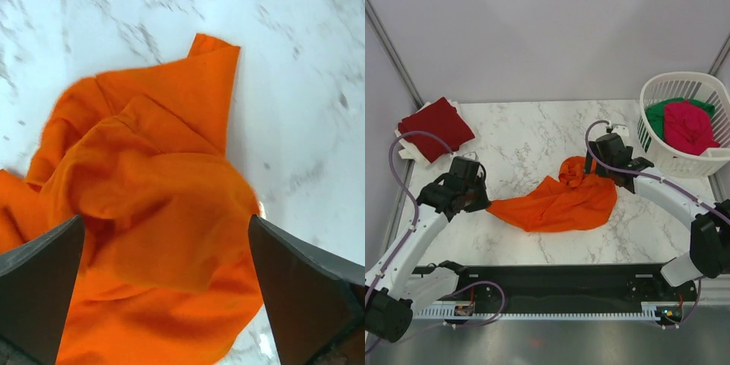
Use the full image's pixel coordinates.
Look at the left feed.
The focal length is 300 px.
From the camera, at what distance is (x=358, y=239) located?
9.90 inches

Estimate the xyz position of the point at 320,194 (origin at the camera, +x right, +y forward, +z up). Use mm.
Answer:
(115, 253, -10)

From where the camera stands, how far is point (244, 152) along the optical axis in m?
0.26

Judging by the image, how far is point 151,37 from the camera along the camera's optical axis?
0.26 metres

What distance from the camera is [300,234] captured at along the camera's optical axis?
0.26m

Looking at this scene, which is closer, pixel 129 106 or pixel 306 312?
pixel 306 312

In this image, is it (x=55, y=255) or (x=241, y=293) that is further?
(x=241, y=293)

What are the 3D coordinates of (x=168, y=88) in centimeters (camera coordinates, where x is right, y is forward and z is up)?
(-1.2, 25.6, 8.1)

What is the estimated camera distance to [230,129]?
259mm

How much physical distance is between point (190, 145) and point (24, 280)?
0.605 feet

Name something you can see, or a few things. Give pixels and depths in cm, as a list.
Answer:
- orange folds [155, 205]: 22.9 cm

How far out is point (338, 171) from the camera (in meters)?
0.25

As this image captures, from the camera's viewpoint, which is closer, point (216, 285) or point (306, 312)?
point (306, 312)

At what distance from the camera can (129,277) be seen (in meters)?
0.22

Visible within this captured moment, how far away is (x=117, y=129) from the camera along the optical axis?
0.24 m

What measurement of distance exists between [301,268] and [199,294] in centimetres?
16.1

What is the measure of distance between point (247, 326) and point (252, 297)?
0.152ft

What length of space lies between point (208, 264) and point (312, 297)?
14.6 cm
